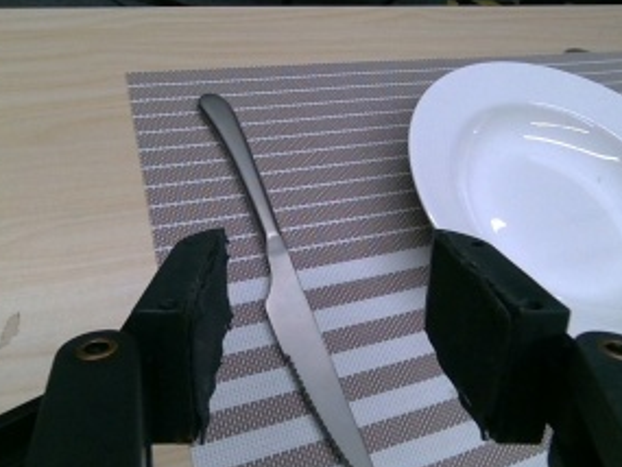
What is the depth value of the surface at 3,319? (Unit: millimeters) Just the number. 194
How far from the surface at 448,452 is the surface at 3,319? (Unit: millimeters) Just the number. 202
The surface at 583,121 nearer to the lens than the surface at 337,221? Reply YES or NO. NO
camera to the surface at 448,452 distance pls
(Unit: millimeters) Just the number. 209
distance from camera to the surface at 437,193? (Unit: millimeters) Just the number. 247
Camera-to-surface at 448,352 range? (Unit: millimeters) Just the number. 93
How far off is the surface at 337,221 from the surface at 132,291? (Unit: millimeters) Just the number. 113
